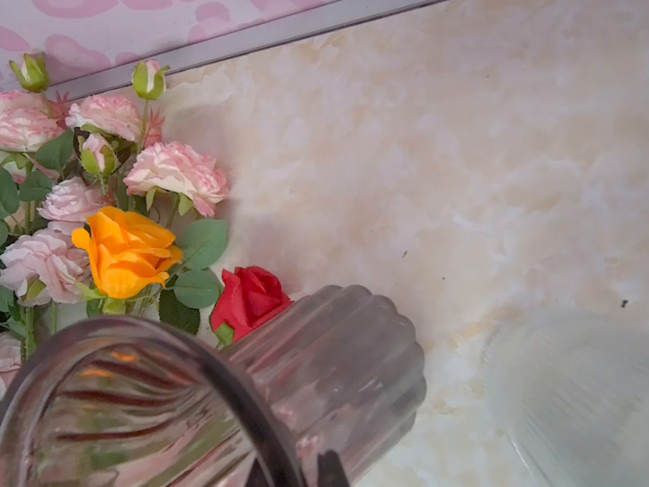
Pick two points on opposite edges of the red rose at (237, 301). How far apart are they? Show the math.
Actual size ≈ 5.4 cm
Opposite edges: (211, 319), (275, 276)
Apparent size = √((275 − 211)² + (319 − 276)²) = 77 px
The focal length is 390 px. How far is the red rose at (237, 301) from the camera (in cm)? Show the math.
Distance from the camera = focal length × actual size ÷ apparent size = 390 × 5.4 ÷ 77 = 27.4 cm
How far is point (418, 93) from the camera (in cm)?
28.4
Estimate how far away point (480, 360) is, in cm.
25.4
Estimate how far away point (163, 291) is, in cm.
32.4
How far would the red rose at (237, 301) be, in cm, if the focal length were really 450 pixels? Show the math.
Distance from the camera = focal length × actual size ÷ apparent size = 450 × 5.4 ÷ 77 = 31.6 cm
